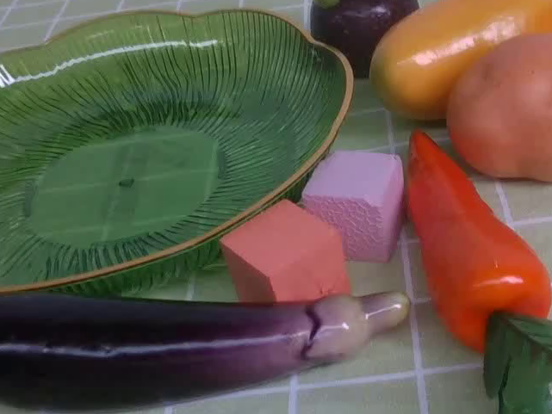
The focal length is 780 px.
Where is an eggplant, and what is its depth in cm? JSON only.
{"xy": [52, 351], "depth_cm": 27.4}
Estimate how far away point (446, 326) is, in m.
0.289
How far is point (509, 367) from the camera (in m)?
0.250
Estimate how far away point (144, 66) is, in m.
0.464
